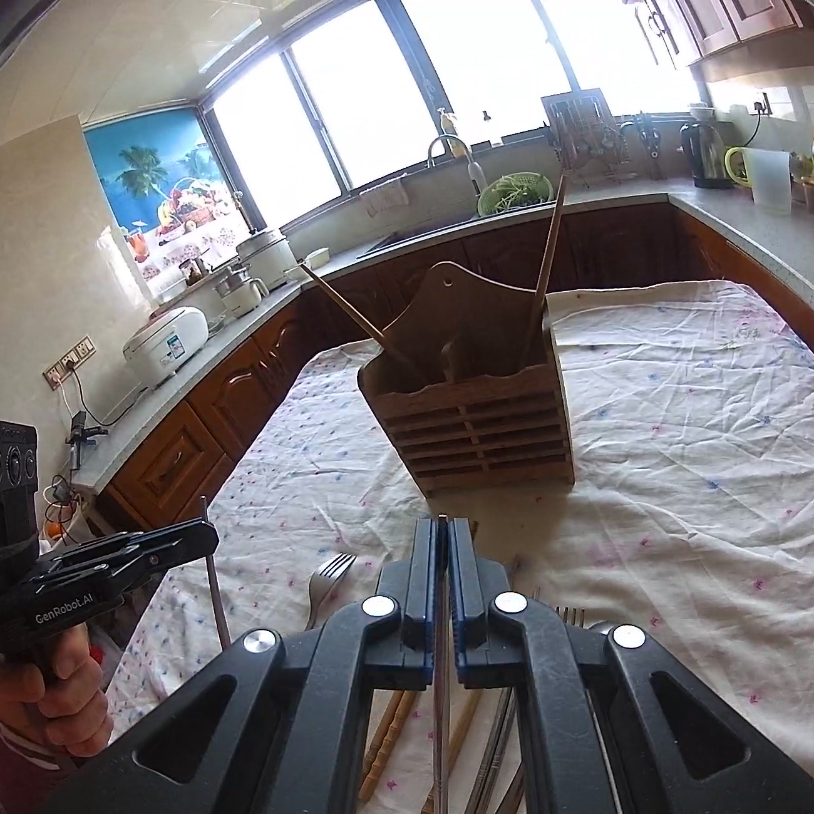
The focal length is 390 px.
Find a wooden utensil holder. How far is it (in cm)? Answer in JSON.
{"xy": [486, 422], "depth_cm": 28.8}
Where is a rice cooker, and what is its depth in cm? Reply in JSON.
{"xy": [166, 343], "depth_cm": 110.4}
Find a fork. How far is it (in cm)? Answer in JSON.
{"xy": [326, 578], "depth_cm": 30.6}
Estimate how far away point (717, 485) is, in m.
0.243
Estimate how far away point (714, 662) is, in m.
0.154
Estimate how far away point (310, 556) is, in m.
0.347
